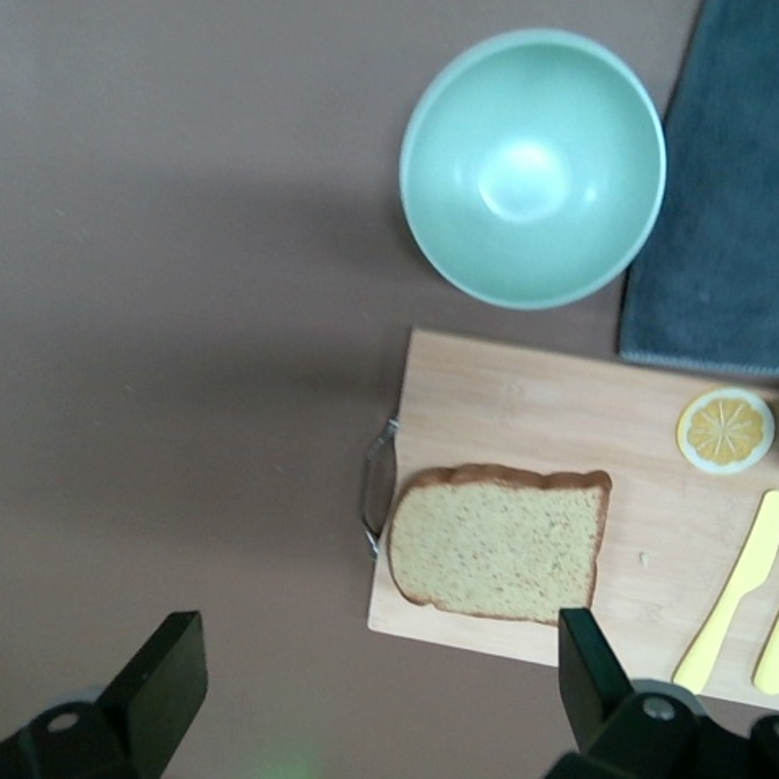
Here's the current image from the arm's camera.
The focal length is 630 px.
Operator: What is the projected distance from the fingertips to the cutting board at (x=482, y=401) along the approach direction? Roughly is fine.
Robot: About 25 cm along the axis.
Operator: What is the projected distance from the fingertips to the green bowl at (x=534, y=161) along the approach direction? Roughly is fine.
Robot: About 21 cm along the axis.
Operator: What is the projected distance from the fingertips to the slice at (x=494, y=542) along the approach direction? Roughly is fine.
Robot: About 25 cm along the axis.
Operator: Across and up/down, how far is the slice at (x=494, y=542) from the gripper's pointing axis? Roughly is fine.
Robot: It's 6 cm to the right and 7 cm down in the gripper's frame.
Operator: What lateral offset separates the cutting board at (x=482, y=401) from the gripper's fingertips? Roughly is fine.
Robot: That's 5 cm to the right.
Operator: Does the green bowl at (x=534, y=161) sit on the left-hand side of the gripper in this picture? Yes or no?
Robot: No.
